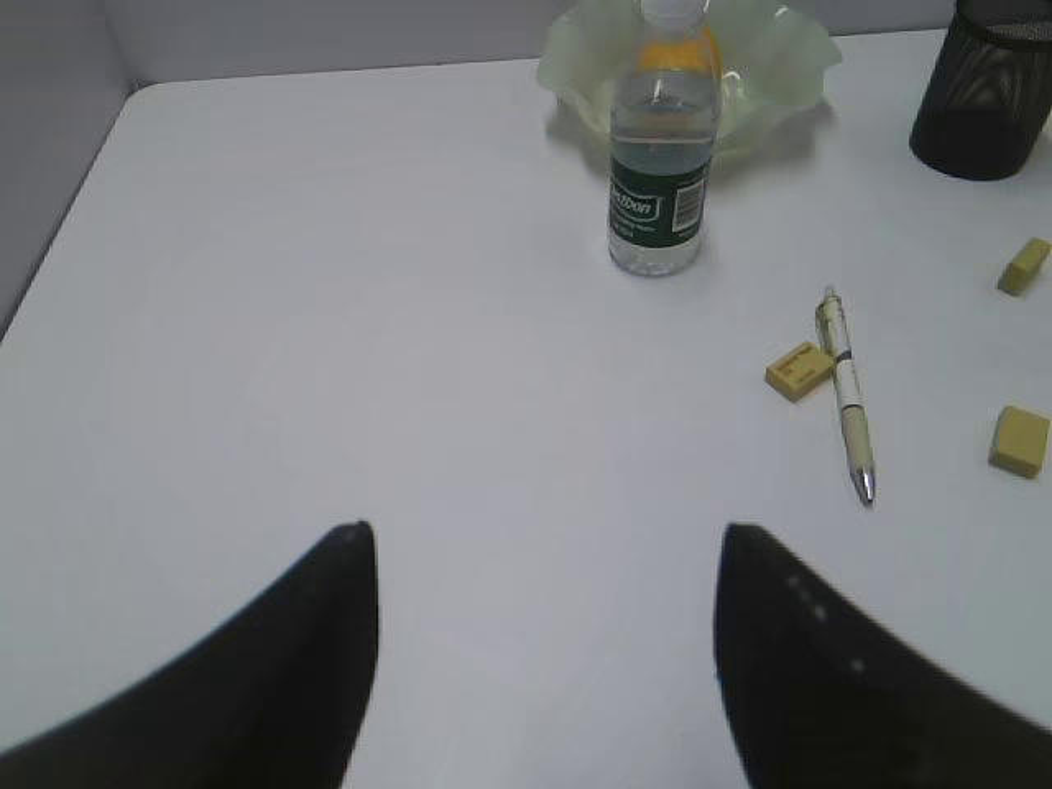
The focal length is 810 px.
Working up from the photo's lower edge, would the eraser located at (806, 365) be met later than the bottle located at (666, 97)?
no

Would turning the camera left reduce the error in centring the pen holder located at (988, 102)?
no

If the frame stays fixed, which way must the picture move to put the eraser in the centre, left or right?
left

